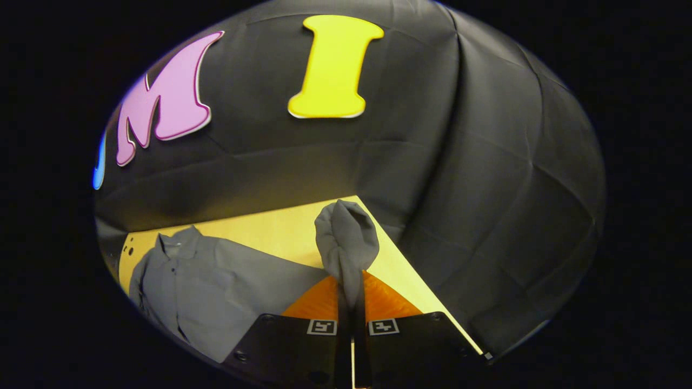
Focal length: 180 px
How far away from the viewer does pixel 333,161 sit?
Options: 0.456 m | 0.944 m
0.456 m
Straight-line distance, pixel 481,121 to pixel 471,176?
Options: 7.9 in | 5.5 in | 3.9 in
7.9 in
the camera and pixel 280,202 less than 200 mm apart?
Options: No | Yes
No
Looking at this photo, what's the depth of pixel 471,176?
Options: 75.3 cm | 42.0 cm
42.0 cm
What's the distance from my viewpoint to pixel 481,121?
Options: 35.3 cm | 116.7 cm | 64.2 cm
35.3 cm
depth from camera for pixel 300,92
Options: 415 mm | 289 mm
289 mm
